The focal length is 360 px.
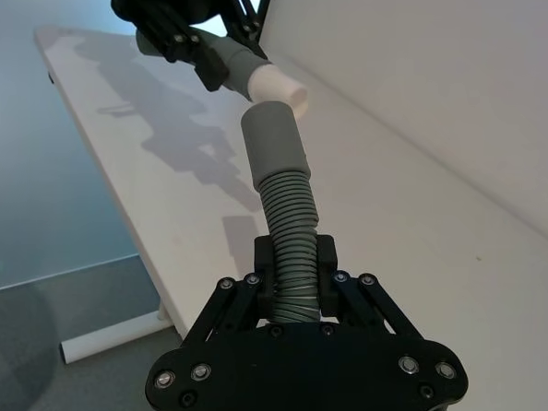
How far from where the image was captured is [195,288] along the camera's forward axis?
28.0 cm

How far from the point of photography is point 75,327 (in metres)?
1.289

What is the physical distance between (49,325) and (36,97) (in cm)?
81.6

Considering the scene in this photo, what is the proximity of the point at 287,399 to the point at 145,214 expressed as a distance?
0.270m

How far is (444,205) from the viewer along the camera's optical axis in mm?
503

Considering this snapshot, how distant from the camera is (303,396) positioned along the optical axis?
0.314 ft

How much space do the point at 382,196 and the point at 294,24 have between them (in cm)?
65.8

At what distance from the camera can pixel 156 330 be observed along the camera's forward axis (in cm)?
133.3

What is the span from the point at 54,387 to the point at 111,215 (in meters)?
0.569

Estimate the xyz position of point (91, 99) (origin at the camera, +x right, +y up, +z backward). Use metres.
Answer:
(-0.240, 0.139, -0.477)

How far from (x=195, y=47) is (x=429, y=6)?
582 millimetres

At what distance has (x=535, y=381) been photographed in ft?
1.021

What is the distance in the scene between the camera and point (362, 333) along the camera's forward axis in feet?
0.379

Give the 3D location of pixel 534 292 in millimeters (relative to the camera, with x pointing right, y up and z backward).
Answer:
(301, -101, -410)

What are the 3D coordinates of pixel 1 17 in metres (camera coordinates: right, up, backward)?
(-0.556, 0.383, -0.738)

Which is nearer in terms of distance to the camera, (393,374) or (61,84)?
(393,374)

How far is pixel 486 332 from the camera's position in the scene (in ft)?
1.112

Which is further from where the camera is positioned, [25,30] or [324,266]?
[25,30]

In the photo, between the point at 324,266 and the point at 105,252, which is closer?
the point at 324,266

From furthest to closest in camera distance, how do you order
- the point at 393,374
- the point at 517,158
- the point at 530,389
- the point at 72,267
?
the point at 72,267
the point at 517,158
the point at 530,389
the point at 393,374

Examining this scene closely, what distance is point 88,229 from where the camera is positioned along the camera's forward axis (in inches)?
51.57

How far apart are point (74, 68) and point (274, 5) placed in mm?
664

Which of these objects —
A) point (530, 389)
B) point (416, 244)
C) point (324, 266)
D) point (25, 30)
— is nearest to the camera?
point (324, 266)
